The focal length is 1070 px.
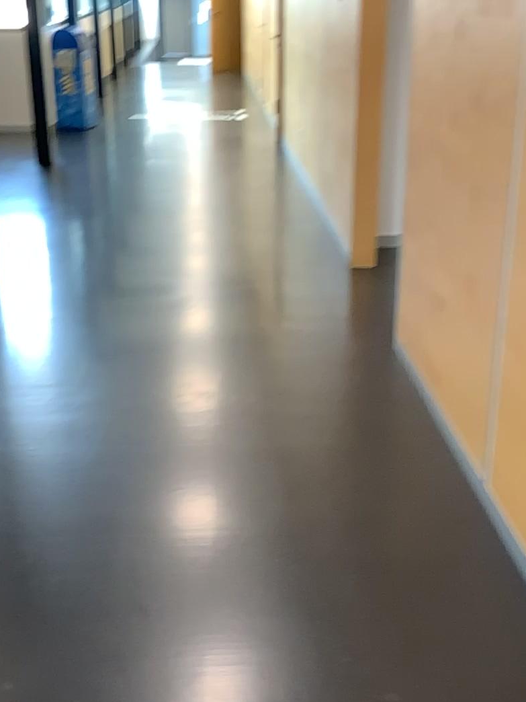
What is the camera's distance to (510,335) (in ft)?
10.2

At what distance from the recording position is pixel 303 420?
4127 mm

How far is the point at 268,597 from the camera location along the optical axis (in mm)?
2925

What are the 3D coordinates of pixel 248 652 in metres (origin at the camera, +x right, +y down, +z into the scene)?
(-0.04, 0.76, 2.67)

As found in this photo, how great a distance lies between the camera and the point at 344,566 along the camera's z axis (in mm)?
3085

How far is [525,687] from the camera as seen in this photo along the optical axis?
8.26 feet

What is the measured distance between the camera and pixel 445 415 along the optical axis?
3966mm

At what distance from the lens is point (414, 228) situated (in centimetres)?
427

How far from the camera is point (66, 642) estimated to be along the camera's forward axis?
2.70 meters

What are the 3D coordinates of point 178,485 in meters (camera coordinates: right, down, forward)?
(-0.29, 0.45, 3.59)

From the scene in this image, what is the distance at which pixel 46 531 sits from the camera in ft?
10.8
